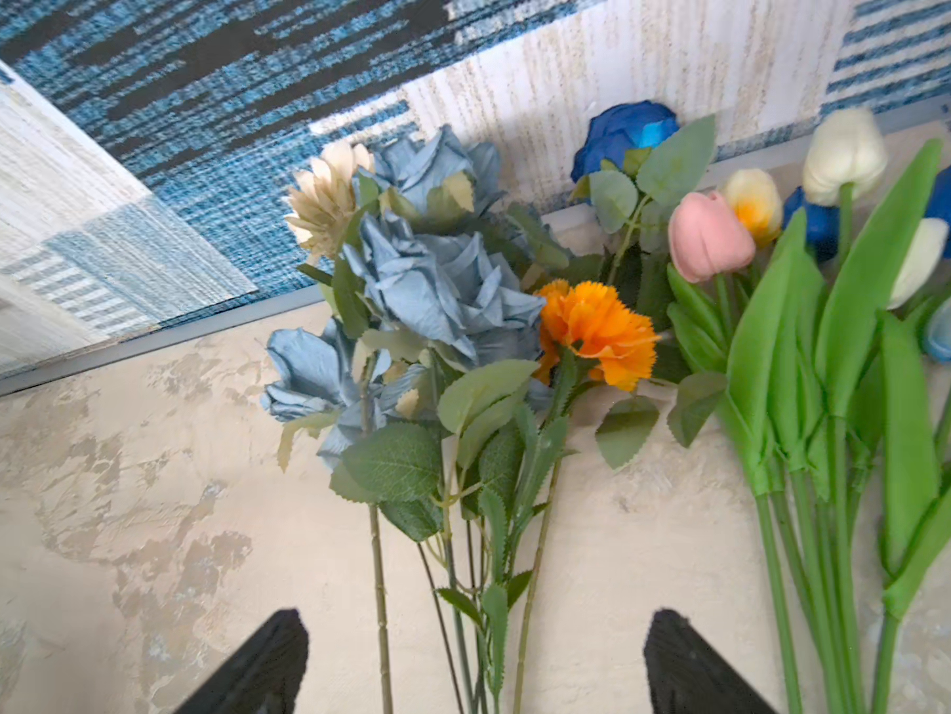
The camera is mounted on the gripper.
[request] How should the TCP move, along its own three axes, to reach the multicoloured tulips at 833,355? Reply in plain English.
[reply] Shift 163 millimeters to the right, 10 millimeters up and 127 millimeters forward.
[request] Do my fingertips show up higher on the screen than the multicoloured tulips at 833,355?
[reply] No.
